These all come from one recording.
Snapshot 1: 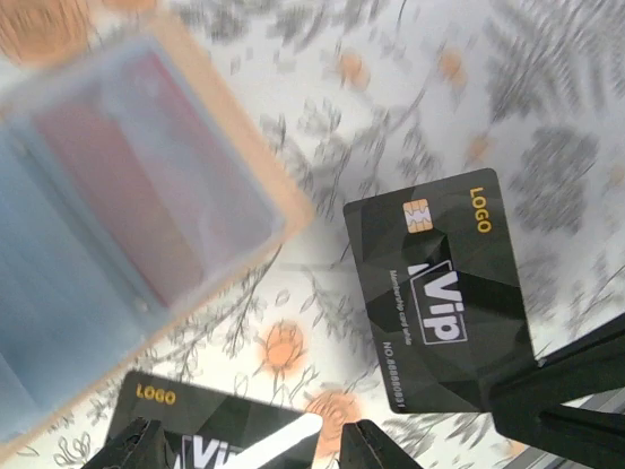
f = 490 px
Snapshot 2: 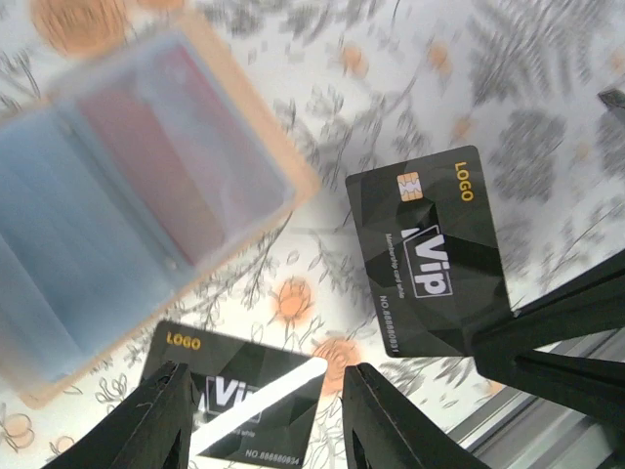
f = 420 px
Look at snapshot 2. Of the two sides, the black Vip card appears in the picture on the right.
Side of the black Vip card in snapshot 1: right.
